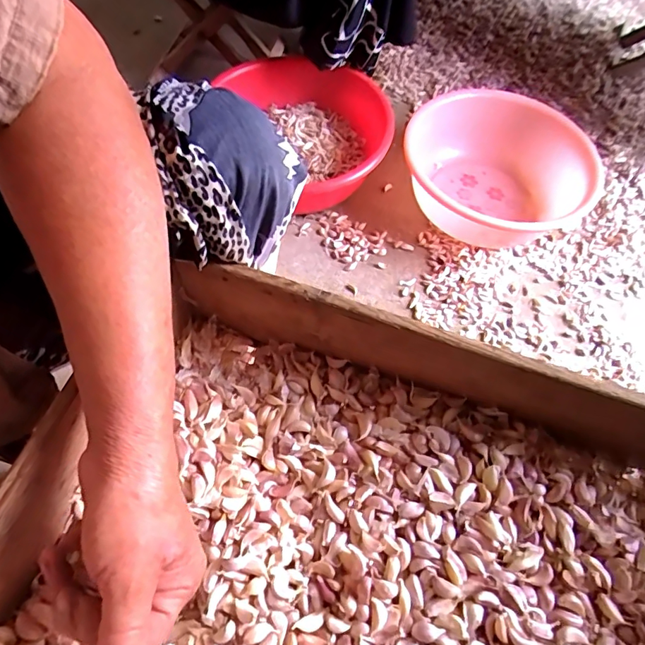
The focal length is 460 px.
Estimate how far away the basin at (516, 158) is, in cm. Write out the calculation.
Edges: (406, 165), (603, 165)
Real span ≈ 37.8 cm
Apparent span = 603 - 406 = 197 px
Depth = focal length × real span / apparent span = 460 × 37.8 / 197 = 88.3 cm
